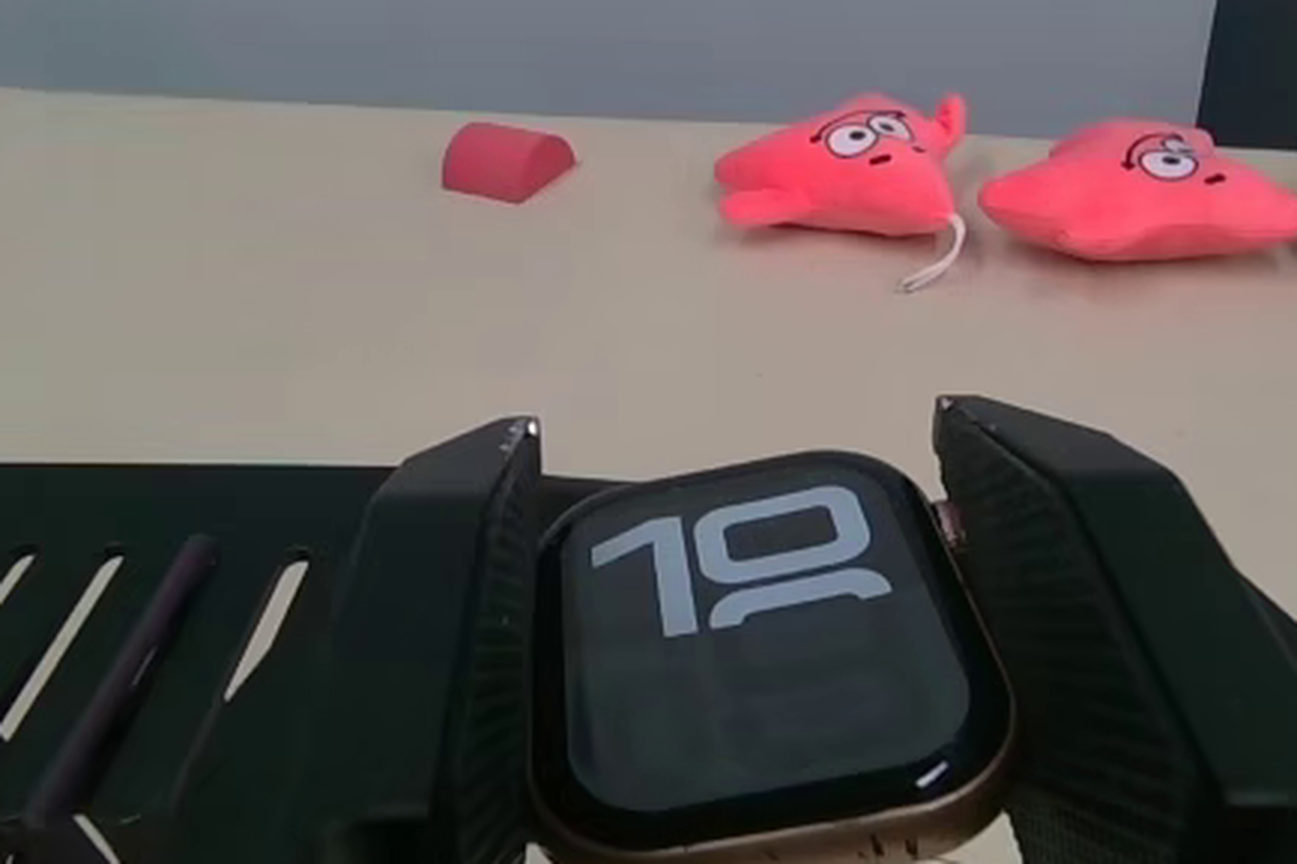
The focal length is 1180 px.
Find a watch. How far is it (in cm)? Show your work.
Location: (775, 698)
Opposite edges: (537, 712), (988, 636)
Span in the image = sqrt((988 - 537)^2 + (712 - 636)^2) = 457 px
True span ≈ 3.2 cm
Distance from the camera = focal length * true span / span in the image = 1180 * 3.2 / 457 = 8.3 cm
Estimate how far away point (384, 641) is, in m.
0.067
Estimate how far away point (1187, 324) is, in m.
0.432
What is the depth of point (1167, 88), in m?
0.637
